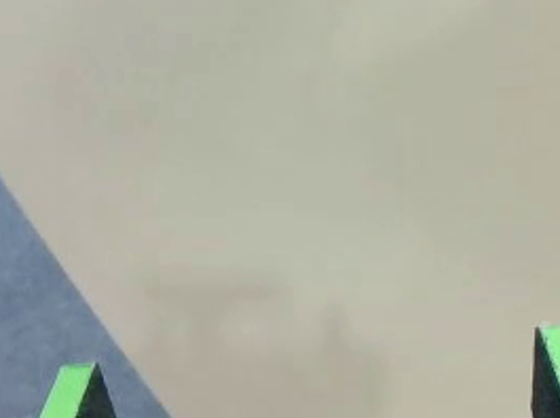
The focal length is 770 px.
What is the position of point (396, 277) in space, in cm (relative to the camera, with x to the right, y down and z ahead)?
(7.0, 4.2, 45.7)

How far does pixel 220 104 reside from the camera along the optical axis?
0.468 m

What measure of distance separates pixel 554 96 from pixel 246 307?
234 millimetres

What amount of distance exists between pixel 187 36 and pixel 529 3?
0.223 meters

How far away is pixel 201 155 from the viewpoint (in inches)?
18.32

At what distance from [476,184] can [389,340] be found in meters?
0.108

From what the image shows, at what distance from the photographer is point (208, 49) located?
471mm

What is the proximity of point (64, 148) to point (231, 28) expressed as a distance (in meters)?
0.130

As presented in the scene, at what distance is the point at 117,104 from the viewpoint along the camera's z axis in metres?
0.469

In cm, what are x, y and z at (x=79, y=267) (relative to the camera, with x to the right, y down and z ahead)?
(-12.3, 3.7, 46.2)

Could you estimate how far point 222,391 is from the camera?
45.4 cm

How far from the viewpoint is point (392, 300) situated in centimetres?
45.6

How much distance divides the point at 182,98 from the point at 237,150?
1.89 inches

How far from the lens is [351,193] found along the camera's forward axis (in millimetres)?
461

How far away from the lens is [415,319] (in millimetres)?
454

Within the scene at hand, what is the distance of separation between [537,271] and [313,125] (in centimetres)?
16.5

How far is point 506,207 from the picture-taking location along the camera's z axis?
458 millimetres

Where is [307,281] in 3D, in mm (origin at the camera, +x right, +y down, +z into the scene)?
(16, 44, 458)
